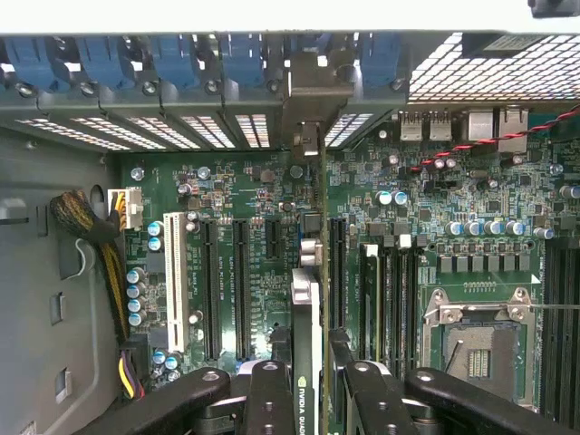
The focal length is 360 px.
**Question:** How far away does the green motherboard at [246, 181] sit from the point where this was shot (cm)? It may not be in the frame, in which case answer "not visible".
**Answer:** ~22.7 centimetres

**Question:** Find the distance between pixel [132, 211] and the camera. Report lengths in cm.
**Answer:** ~20.6 centimetres

